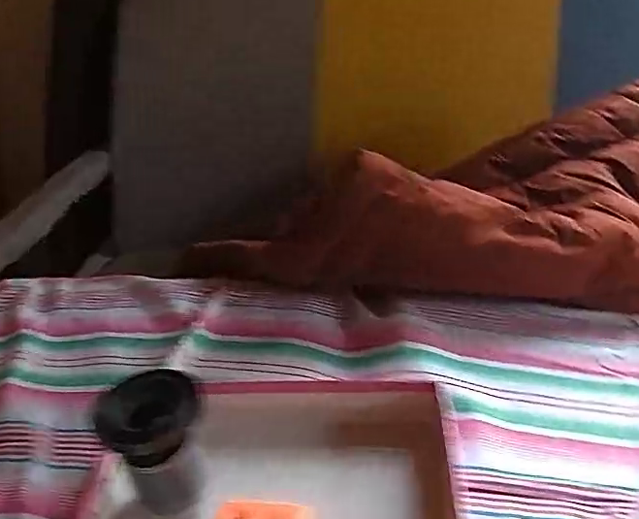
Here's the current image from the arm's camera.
> Please tell me whether the spot at (597, 433) or the spot at (253, 101) is farther from the camera.
spot at (253, 101)
> Is the spot at (366, 110) more remote from the camera than the spot at (178, 365)? (Y/N)
Y.
> What's the 3D distance the spot at (79, 221) to the spot at (366, 110)? In cm, please. No need to be exact. Just the number.
54
> Estimate the distance between the camera and the spot at (79, 221). In cm, please. No need to be exact. Just the number.
106
> what is distance of the spot at (131, 413) to the camera
In cm, please. No need to be exact. Just the number.
27
> Work out how far the spot at (491, 16) is from the camera's viewpoint. In cm, please. No need to be exact. Just the number.
90
> Give me the direct distance from the spot at (178, 365) to the spot at (491, 16). In cm, please. No need to be exact. Just the number.
78
